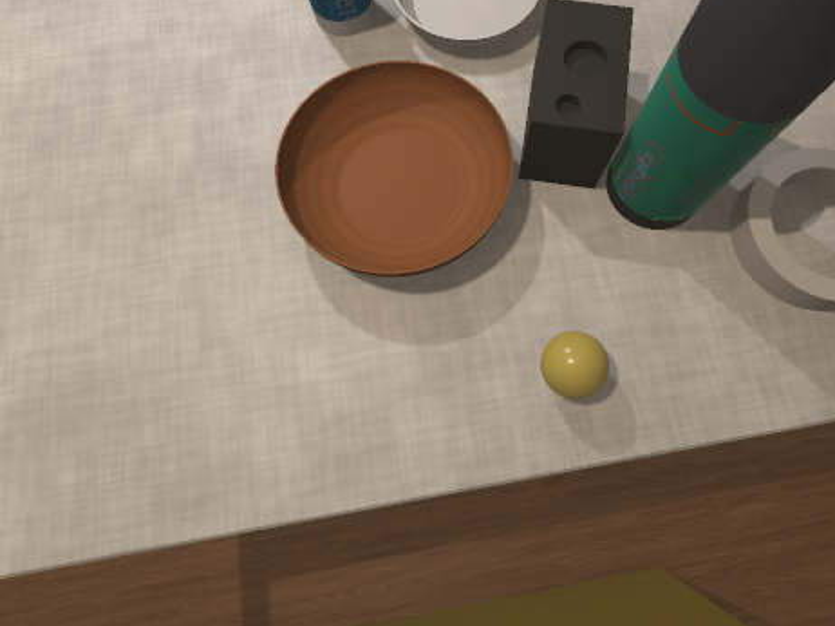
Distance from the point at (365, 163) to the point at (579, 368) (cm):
19.9
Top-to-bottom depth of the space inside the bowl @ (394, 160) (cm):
3.4
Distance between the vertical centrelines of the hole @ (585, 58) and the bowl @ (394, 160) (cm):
12.6
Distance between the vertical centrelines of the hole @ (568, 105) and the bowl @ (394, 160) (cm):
10.5
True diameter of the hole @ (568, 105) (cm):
1.5
